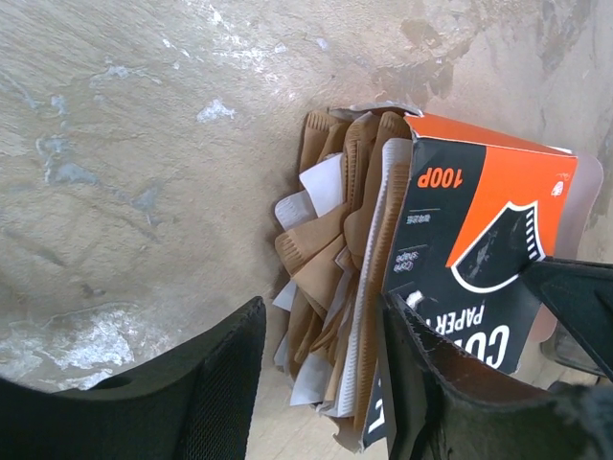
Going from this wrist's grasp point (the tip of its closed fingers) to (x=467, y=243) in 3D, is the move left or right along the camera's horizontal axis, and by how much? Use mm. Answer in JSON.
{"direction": "right", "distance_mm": 63}

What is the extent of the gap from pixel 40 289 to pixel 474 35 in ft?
0.73

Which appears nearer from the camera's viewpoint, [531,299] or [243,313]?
[243,313]

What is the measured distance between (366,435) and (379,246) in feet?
0.28

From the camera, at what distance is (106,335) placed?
148 mm

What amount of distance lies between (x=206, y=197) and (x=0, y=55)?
0.07 m

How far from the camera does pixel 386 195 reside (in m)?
0.14

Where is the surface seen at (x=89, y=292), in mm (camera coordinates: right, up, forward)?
(-70, -21, 141)

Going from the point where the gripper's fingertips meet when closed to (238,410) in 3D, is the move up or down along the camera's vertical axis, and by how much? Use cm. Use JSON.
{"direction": "down", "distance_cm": 1.8}

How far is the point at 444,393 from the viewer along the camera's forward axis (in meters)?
0.06

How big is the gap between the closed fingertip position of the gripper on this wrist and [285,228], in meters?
0.04

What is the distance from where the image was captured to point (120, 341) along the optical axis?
151 millimetres

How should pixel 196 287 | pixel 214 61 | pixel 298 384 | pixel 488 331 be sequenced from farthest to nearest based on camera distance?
pixel 488 331 > pixel 298 384 > pixel 196 287 > pixel 214 61

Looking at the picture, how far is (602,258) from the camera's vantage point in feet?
1.47

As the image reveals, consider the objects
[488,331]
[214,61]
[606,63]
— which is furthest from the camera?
[606,63]

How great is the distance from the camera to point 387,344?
0.11 meters

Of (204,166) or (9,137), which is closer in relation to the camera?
(9,137)

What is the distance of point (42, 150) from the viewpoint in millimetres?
123

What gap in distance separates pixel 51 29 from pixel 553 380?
0.57 m

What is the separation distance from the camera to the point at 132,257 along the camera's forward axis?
0.14 m

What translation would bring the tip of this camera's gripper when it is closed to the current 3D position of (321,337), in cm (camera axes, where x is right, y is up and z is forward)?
(-0.1, -2.1, 2.8)

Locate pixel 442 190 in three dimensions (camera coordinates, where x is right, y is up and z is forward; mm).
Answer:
(51, 15, 151)

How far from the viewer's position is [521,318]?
0.23 meters

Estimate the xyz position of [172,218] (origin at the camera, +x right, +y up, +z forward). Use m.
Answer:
(-0.046, 0.004, 0.149)

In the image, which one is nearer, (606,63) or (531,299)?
(531,299)

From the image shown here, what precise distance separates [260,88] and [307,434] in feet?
0.59

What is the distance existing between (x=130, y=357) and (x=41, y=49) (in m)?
0.10
